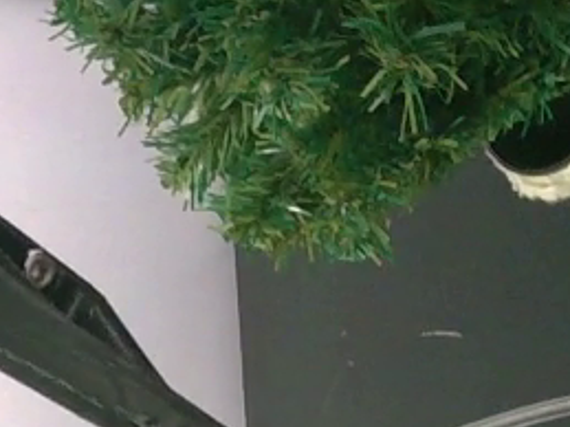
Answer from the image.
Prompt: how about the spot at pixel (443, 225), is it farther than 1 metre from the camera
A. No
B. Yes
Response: A.

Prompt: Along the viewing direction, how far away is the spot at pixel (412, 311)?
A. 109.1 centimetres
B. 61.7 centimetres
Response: B.

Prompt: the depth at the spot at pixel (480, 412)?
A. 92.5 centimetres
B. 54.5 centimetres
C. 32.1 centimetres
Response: B.

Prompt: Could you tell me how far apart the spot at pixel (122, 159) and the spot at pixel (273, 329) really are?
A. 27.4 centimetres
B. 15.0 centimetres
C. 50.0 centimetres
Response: A.

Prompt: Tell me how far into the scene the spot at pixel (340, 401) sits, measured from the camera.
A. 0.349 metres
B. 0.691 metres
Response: B.

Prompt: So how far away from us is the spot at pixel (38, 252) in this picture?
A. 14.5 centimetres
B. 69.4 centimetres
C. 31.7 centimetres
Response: A.

